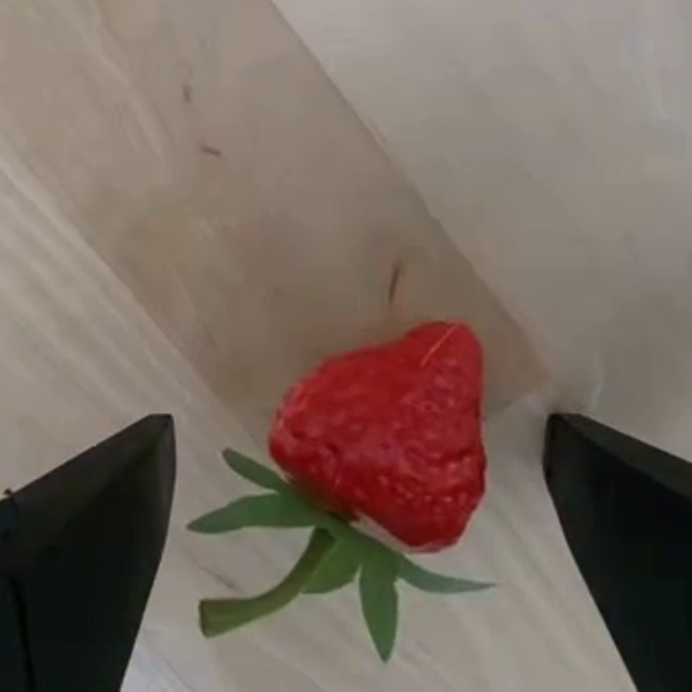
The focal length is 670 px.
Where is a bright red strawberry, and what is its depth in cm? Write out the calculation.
Pixel: (377, 445)
Edges: (270, 439), (479, 435)
Size in pixels = √((479 - 270)² + (439 - 435)²) = 209 px
True size ≈ 3.0 cm
Distance = focal length × true size / size in pixels = 670 × 3.0 / 209 = 9.6 cm
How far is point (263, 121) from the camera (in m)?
0.10
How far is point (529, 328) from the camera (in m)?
0.11
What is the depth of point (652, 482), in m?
0.08
